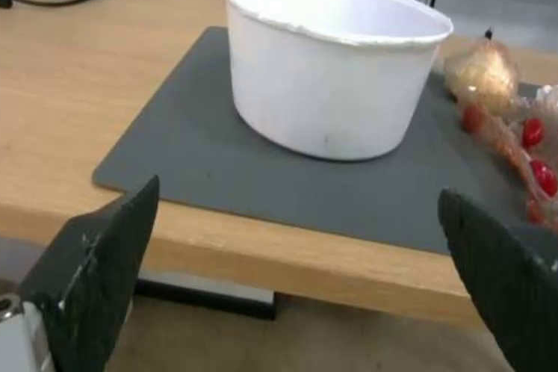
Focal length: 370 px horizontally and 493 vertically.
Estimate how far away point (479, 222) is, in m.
0.102
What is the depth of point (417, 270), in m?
0.262
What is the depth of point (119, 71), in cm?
43.3
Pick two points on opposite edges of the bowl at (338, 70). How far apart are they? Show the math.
Actual size ≈ 18.2 cm
Opposite edges: (229, 40), (422, 93)
Size in pixels = √((422 − 229)² + (93 − 40)²) = 200 px
